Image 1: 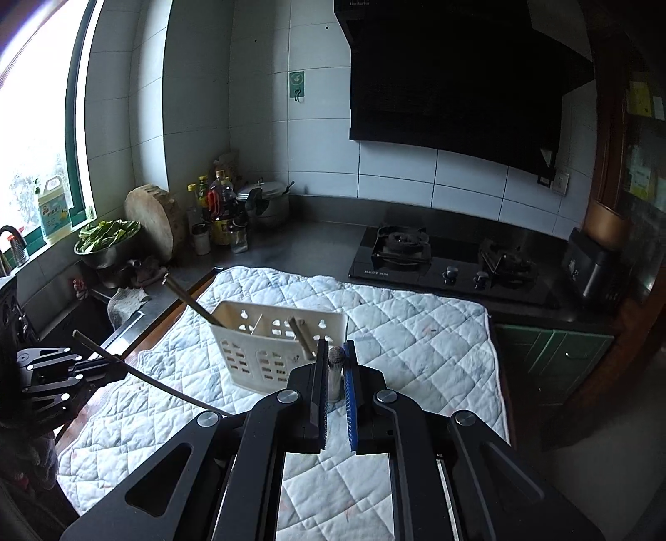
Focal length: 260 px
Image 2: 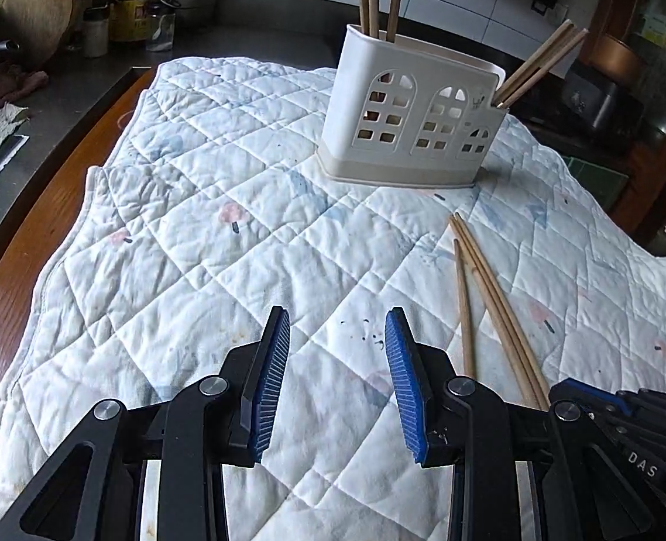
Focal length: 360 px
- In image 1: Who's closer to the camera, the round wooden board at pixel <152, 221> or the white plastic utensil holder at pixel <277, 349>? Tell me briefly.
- Looks like the white plastic utensil holder.
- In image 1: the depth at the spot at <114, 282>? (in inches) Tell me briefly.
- It's about 25.7 inches away.
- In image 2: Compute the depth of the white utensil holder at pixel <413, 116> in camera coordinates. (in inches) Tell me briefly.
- The camera is 11.9 inches from the white utensil holder at pixel <413, 116>.
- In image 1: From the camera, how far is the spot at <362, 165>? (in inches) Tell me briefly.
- It's roughly 39.3 inches from the lens.
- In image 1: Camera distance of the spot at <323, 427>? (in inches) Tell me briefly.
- Approximately 2.8 inches.
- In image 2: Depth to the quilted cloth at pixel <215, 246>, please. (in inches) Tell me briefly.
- 9.8 inches.
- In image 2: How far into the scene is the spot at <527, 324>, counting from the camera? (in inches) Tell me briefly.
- 10.3 inches or so.
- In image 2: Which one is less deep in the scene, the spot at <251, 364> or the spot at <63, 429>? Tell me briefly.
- The spot at <251, 364>, by the look of it.
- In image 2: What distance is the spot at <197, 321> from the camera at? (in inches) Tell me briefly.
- The depth is 8.1 inches.
